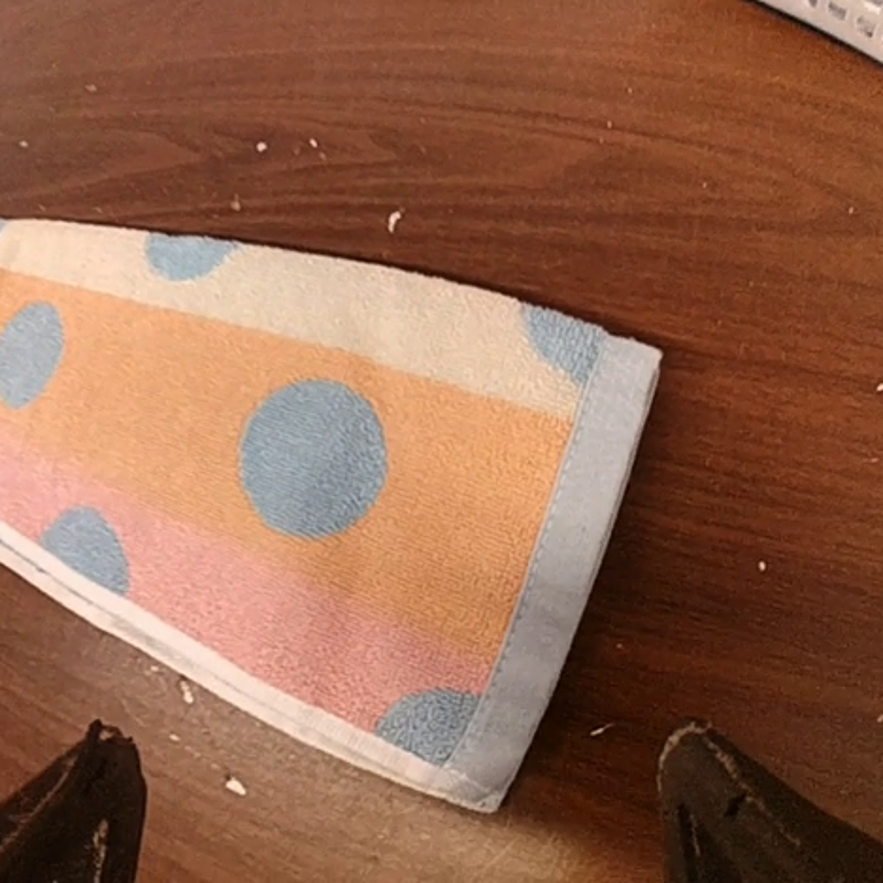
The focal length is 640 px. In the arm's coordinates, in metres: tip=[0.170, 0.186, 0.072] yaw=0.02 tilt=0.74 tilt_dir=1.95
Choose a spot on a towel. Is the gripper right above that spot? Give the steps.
Towel: at (325, 482)
Going straight down, the gripper lands at: (469, 710)
Gap right in the image: about -0.037 m
Gap up in the image: about 0.059 m
Image right, in the arm's axes = (cos(yaw), sin(yaw)) = (cos(0.02), sin(0.02)) = (1.000, 0.020)
Image up, in the arm's axes = (-sin(yaw), cos(yaw)) = (-0.020, 1.000)
Move = gap right * image right + gap up * image up = -0.037 * (1.000, 0.020) + 0.059 * (-0.020, 1.000) = (-0.038, 0.058) m
Target = tip + move = (0.170, 0.186) + (-0.038, 0.058) = (0.132, 0.244) m
Length of the move = sqrt((-0.038)^2 + 0.058^2) = 0.069 m
Lined up (within 0.02 m)? 0.069 >= 0.02, so no
